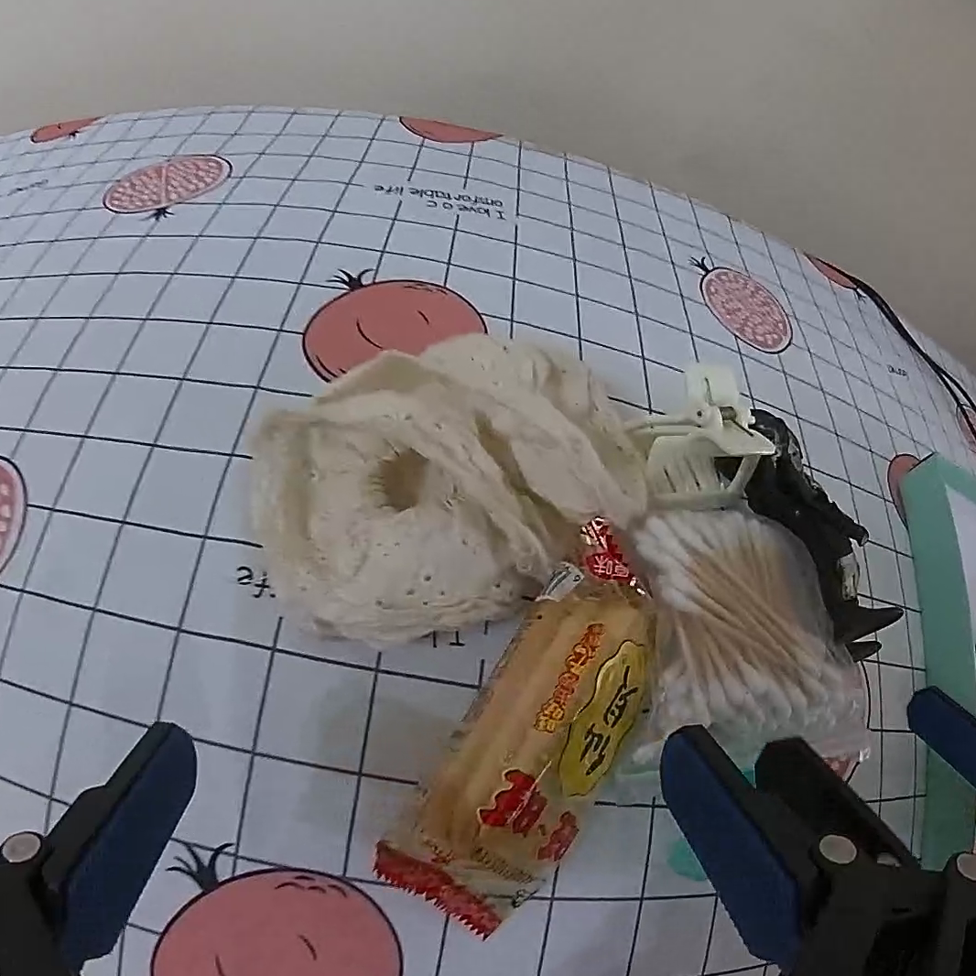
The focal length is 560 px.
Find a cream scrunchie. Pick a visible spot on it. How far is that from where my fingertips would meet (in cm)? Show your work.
Where the fingertips would meet: at (423, 719), depth ≈ 13.1 cm
Cream scrunchie: at (428, 488), depth ≈ 14.2 cm
Forward = object depth − fingertip depth = 14.2 − 13.1 = 1.1 cm
Right of the fingertips ≈ 0.1 cm
Down from the fingertips ≈ -5.6 cm
Distance = √(forward² + right² + down²) = √(1.1² + 0.1² + (-5.6)²) = 5.7 cm
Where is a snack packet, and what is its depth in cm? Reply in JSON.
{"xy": [561, 702], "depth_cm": 12.0}
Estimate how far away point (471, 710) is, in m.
0.129
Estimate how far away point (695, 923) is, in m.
0.136
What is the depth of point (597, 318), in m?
0.220
